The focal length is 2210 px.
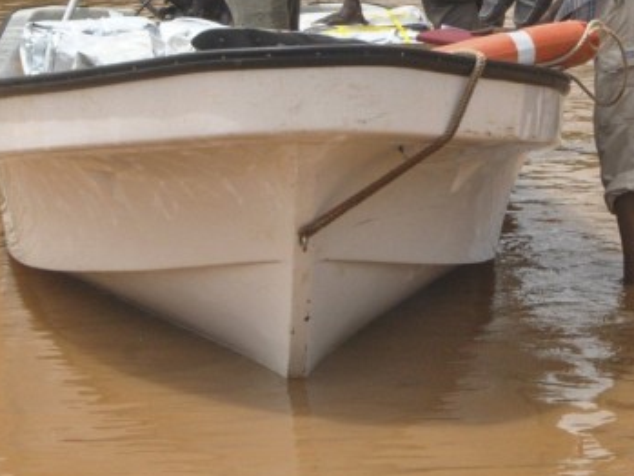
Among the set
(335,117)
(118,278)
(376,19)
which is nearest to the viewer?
(335,117)

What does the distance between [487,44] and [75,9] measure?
2.77 meters

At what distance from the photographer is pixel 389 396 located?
5469 mm

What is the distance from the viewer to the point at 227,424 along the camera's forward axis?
5.29 m

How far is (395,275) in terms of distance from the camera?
18.9ft

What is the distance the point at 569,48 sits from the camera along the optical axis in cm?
565

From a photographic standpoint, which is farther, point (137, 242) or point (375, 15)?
point (375, 15)

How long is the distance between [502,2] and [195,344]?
1.30m

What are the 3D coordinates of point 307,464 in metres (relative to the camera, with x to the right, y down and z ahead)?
(-0.02, 0.51, 4.98)

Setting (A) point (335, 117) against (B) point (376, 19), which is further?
(B) point (376, 19)

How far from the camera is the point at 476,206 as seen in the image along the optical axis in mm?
5973

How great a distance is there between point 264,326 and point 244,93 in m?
0.77

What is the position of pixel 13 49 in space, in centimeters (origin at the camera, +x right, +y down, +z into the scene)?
(-100, -62, 734)

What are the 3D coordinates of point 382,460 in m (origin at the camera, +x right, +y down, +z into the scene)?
(0.15, 0.50, 4.98)

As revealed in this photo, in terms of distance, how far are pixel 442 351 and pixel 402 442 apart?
0.79m

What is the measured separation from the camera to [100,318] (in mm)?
6318

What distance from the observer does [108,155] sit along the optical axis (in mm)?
5435

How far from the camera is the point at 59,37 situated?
6.48 metres

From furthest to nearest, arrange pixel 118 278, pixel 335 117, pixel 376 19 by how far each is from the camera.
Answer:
pixel 376 19 → pixel 118 278 → pixel 335 117

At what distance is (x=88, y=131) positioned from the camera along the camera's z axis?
541 centimetres

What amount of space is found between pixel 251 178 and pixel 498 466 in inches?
35.7

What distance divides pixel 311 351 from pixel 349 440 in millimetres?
432

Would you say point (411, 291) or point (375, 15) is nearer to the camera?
point (411, 291)
